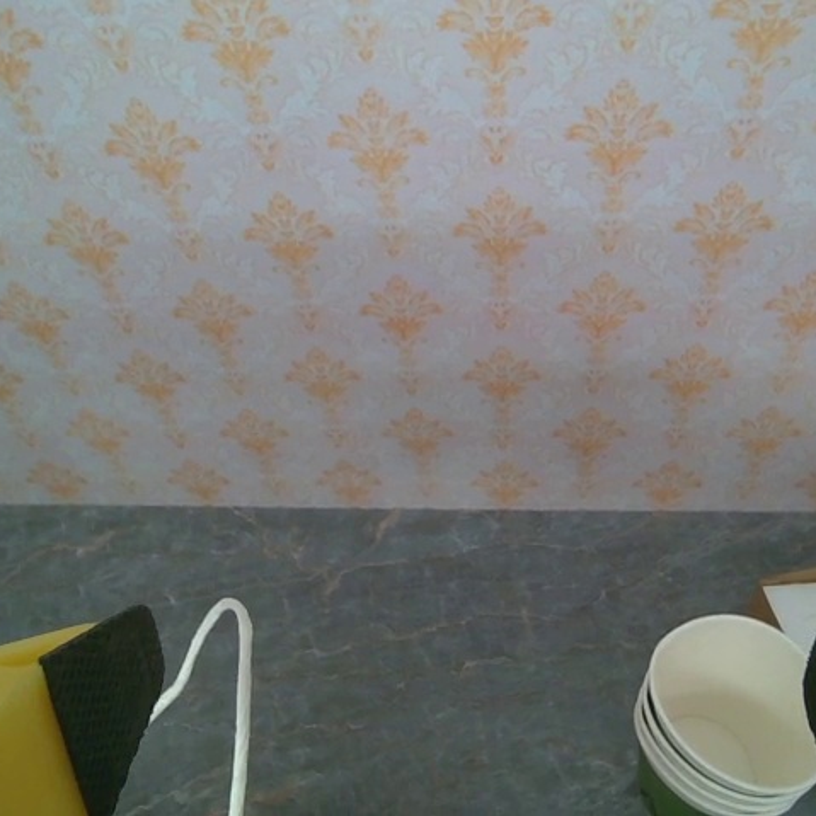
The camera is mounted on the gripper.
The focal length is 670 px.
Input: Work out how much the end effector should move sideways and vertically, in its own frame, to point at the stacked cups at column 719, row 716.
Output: To line the gripper up with the stacked cups at column 719, row 716 in its own frame, it should move 151 millimeters to the right and 273 millimeters down.
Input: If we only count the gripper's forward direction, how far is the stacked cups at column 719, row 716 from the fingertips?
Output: Estimated 209 millimeters.
